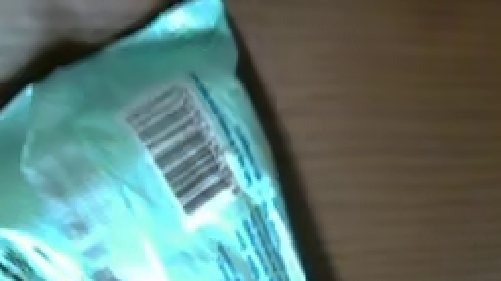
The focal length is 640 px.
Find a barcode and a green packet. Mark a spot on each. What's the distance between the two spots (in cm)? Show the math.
Barcode: pixel (169, 126), depth: about 12.9 cm
Green packet: pixel (95, 223), depth: about 12.5 cm
Difference in the image plane: about 2.4 cm
Depth difference = 12.9 - 12.5 = 0.4 cm
Total distance = sqrt(difference in the image plane^2 + depth difference^2) = sqrt(2.4^2 + 0.4^2) = 2.4 cm
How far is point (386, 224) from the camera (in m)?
0.179
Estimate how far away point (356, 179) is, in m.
0.168
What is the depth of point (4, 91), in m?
0.135
